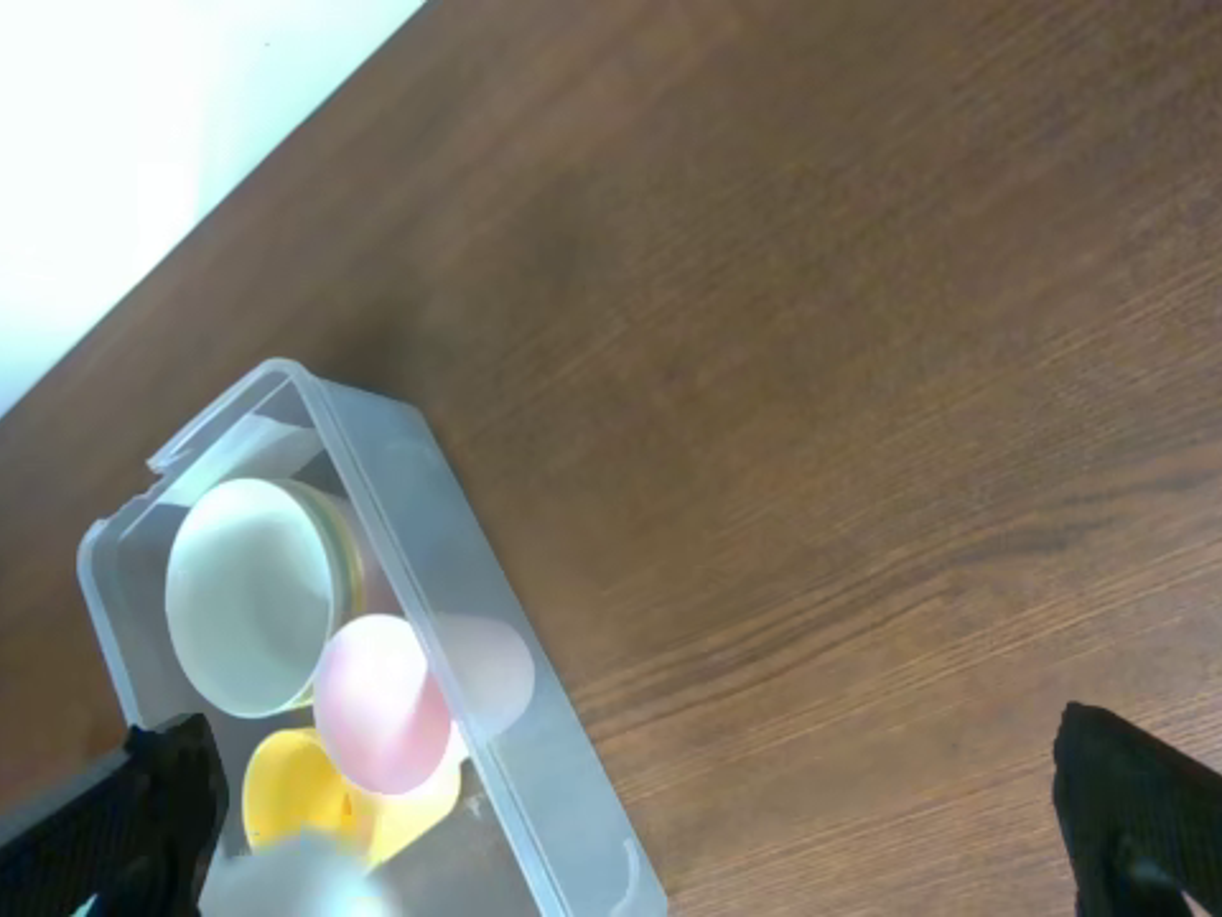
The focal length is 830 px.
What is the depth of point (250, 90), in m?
0.49
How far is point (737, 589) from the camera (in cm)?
38.0
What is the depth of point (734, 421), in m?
0.39
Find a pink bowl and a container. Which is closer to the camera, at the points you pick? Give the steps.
Pink bowl: at (380, 701), depth ≈ 34.9 cm
Container: at (533, 852), depth ≈ 31.5 cm
Comparison: 31.5 < 34.9
Answer: container
